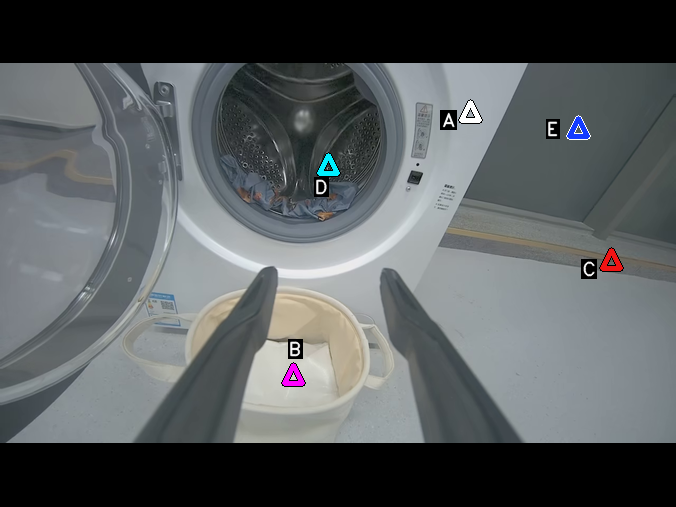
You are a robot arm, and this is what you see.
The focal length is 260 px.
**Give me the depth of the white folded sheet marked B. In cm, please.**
It's roughly 54.1 cm from the lens.

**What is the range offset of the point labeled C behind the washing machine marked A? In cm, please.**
103.8 cm, approximately.

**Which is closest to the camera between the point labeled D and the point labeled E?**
The point labeled D, it seems.

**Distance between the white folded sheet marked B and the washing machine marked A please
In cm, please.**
About 57.8 cm apart.

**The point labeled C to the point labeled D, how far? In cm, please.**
About 177.6 cm apart.

